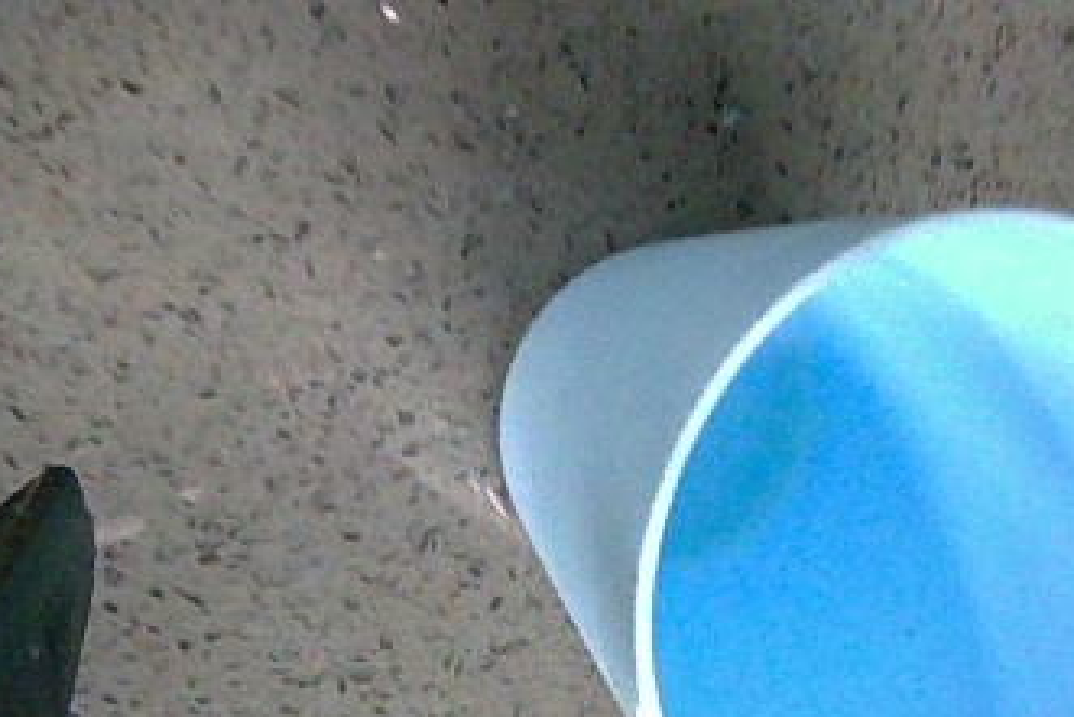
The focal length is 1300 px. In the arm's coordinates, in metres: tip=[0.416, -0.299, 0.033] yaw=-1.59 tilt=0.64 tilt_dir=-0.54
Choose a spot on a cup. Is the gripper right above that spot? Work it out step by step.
Cup: at (829, 462)
Going straight down, the gripper lands at: (299, 403)
Gap right in the picture ≈ 0.078 m
Gap up in the picture ≈ -0.008 m
Picture right, in the arm's axes = (cos(yaw), sin(yaw)) = (cos(-1.59), sin(-1.59)) = (-0.019, -1.000)
Picture up, in the arm's axes = (-sin(yaw), cos(yaw)) = (1.000, -0.019)
Move = gap right · picture right + gap up · picture up = 0.078 · (-0.019, -1.000) + (-0.008) · (1.000, -0.019) = (-0.009, -0.078) m
Target = tip + move = (0.416, -0.299) + (-0.009, -0.078) = (0.407, -0.377) m
Length of the move = √((-0.009)² + (-0.078)²) = 0.079 m
Lined up (within 0.02 m)? 0.079 ≥ 0.02, so no
